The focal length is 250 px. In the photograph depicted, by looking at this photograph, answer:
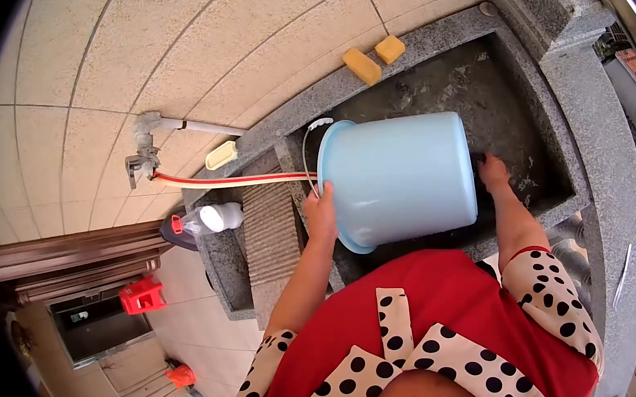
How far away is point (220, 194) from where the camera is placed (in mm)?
1144

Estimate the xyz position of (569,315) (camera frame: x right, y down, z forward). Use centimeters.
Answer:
(21.9, 11.6, 12.2)

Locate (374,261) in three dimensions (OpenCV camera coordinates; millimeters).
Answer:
(162, 189, 721)

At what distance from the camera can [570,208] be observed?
1.119 feet

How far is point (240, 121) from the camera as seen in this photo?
682 mm

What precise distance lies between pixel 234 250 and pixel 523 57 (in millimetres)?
1199

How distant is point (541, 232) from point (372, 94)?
579mm

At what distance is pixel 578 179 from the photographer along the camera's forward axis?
324mm

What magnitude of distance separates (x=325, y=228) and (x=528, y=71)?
0.562 meters

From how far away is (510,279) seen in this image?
0.246 m

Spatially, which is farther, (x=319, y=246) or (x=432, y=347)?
(x=319, y=246)

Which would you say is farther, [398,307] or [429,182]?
[429,182]

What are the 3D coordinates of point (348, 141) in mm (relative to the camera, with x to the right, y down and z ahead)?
(65, -126, 550)

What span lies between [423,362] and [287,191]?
665 millimetres

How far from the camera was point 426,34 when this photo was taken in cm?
45.9

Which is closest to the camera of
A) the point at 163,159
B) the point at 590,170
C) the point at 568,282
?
the point at 568,282

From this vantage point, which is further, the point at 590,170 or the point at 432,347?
the point at 590,170

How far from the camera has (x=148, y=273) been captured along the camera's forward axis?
2.812 meters

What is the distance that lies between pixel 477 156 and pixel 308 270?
0.541 meters

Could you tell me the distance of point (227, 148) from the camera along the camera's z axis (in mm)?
720

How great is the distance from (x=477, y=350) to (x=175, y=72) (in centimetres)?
59.8

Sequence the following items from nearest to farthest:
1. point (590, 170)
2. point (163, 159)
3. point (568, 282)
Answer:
point (568, 282) < point (590, 170) < point (163, 159)

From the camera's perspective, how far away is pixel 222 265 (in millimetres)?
953
